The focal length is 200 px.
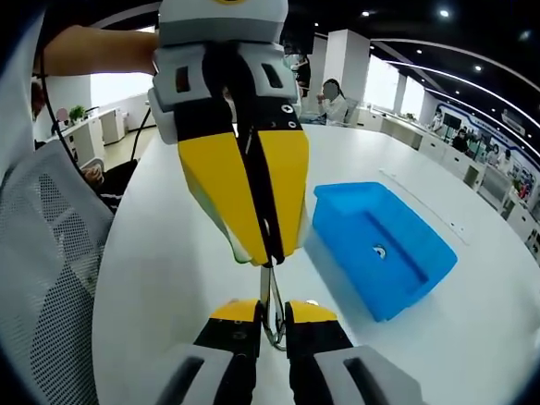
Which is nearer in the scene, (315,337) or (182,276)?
(315,337)

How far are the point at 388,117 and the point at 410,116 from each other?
246.0cm

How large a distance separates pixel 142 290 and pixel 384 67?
5.867m

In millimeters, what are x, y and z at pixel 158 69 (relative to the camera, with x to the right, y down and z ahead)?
(-58, -70, 72)

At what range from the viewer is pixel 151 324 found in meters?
0.122

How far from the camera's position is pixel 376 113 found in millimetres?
2698

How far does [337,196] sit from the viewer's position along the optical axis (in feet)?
0.792

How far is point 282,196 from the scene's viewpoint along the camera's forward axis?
2.70 inches

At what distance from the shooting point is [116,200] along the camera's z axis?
581 millimetres

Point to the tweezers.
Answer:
(269, 292)

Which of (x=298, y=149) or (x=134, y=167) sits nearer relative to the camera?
(x=298, y=149)

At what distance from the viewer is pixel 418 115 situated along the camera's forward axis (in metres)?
4.276

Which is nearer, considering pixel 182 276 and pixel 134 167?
pixel 182 276

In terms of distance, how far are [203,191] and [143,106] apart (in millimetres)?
4582

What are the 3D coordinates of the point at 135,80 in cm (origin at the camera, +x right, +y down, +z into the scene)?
(-282.3, -259.4, 277.9)

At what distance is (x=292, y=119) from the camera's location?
7.9 centimetres

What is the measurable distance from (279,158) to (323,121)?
229.0 cm

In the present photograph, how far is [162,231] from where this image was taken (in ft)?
0.709
